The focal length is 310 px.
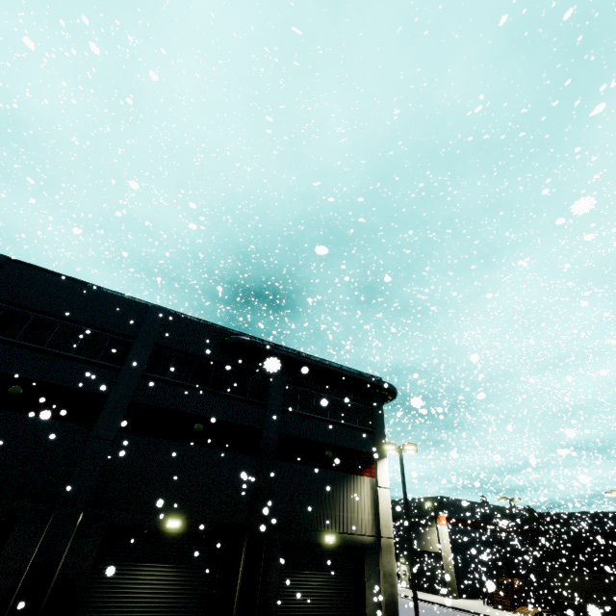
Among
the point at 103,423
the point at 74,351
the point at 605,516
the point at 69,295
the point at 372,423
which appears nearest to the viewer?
the point at 103,423

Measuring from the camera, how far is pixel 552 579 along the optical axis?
3584 cm

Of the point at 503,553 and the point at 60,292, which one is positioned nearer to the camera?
the point at 60,292

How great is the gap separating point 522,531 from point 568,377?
57.6 m

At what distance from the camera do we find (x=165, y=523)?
535 inches

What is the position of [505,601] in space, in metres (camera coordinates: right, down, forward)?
(21.05, 31.19, 32.78)

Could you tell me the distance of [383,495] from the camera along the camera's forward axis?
19062 mm

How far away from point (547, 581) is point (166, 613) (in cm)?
4589

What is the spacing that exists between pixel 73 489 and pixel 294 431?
1060cm

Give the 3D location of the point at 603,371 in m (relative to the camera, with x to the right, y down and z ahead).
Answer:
(8.66, 1.85, 9.04)

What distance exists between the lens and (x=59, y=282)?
16.5m

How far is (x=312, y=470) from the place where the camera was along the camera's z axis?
17.9 meters

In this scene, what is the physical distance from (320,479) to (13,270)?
19.9 m

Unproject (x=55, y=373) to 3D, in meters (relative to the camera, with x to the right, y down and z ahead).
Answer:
(-11.83, 3.09, 14.42)

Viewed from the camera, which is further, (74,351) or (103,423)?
(74,351)

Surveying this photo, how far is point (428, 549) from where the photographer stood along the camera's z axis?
4350cm

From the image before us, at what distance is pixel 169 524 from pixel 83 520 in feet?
10.9

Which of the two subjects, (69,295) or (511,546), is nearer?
(69,295)

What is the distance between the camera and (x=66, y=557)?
11719 mm

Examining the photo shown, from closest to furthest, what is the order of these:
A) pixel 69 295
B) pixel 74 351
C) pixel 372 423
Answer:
pixel 74 351
pixel 69 295
pixel 372 423

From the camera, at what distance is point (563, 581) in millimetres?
35000

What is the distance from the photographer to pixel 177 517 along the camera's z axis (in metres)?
13.8

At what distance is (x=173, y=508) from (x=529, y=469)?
14.7 meters
